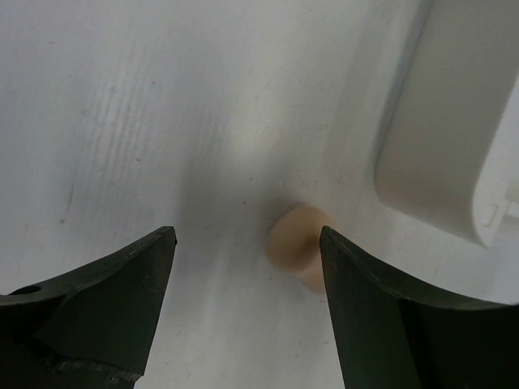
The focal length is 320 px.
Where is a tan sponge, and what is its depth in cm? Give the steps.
Pixel: (297, 245)
Opposite edges: (294, 276), (307, 205)
Apparent size = √((307 − 294)² + (276 − 205)²) = 72 px
Real size ≈ 3.8 cm
Depth = focal length × real size / apparent size = 320 × 3.8 / 72 = 16.9 cm
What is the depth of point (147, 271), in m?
0.117
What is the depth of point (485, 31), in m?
0.133
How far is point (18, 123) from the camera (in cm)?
15.5
